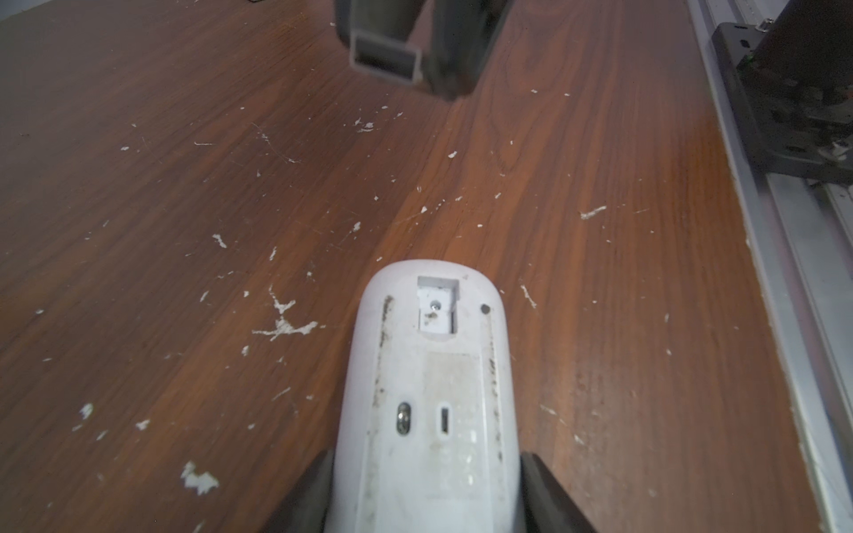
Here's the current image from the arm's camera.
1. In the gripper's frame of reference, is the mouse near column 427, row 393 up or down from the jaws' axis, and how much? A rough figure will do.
Up 2 cm
